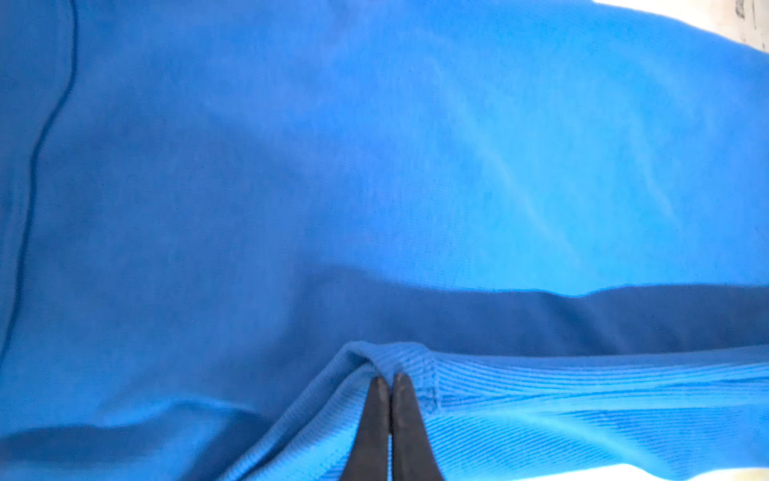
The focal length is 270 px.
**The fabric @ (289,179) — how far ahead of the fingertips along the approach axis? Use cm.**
~6.6cm

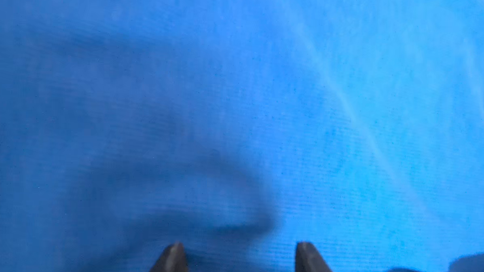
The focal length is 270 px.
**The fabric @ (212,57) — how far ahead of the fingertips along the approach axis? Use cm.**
~3.9cm

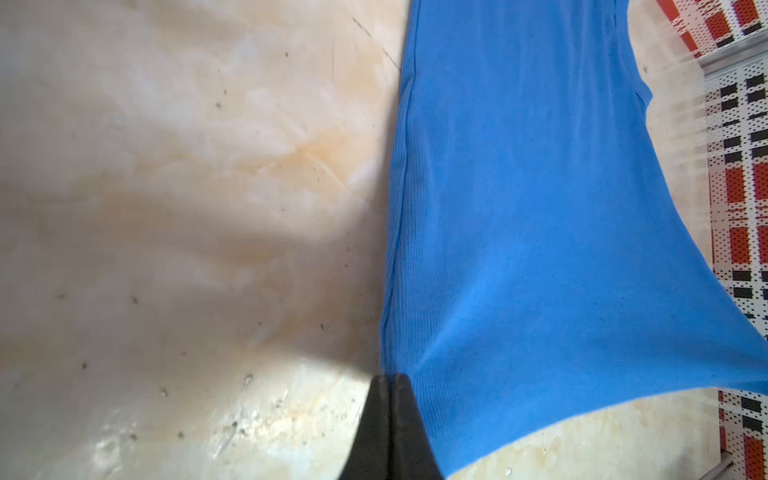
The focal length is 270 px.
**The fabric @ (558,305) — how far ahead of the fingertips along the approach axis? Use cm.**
~9.8cm

